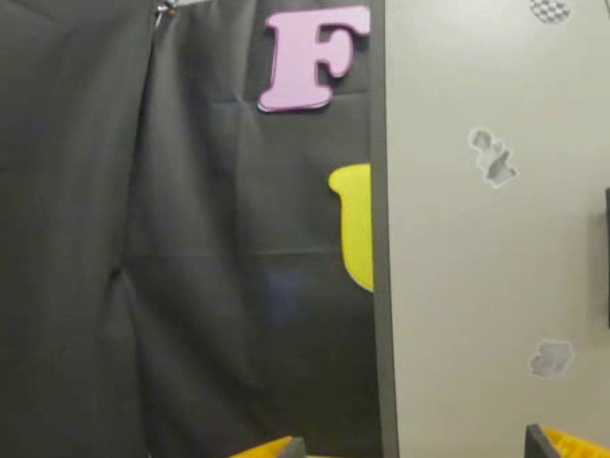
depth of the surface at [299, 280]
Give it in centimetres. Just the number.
101.4
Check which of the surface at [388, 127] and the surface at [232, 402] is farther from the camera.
surface at [232, 402]
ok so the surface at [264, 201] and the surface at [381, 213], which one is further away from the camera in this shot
surface at [264, 201]
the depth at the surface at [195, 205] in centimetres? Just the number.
103.3
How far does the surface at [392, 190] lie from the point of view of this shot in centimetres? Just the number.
41.3
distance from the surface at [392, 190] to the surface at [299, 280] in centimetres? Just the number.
63.5
